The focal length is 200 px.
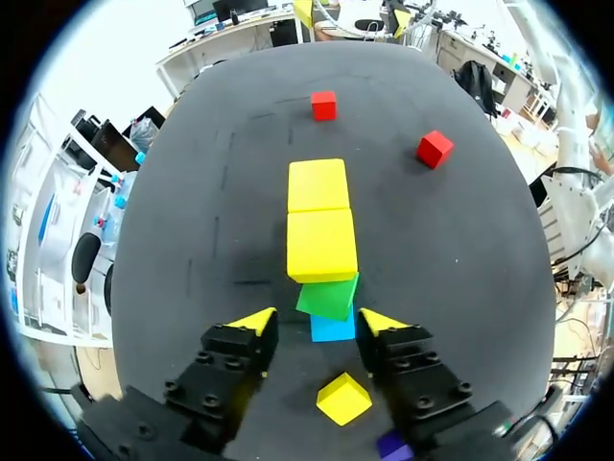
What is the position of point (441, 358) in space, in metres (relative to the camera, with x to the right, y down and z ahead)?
(0.117, 0.116, 0.136)

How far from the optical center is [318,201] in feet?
0.319

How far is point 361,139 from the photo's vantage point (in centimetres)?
22.5

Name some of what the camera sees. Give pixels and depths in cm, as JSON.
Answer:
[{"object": "skewed green cube", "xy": [326, 296], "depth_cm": 10.9}, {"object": "blue cube", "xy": [332, 329], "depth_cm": 12.8}, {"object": "loose yellow cube", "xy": [343, 399], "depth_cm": 10.9}]

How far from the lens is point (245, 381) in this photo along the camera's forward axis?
55 millimetres

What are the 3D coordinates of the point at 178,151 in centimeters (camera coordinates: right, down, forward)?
(-22.4, -13.6, 25.3)

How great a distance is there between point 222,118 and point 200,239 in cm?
21.3

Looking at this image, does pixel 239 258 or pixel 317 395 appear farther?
pixel 239 258

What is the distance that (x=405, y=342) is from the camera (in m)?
0.070

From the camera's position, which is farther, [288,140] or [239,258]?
[288,140]

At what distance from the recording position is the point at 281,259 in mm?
181

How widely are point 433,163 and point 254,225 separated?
21.0 centimetres

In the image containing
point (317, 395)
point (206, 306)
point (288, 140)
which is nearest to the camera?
point (317, 395)

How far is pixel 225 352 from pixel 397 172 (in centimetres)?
22.2

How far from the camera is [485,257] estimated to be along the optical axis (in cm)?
16.3

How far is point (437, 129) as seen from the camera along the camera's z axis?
0.228 metres

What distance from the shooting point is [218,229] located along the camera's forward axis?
0.646 feet

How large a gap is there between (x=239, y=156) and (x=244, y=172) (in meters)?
0.032
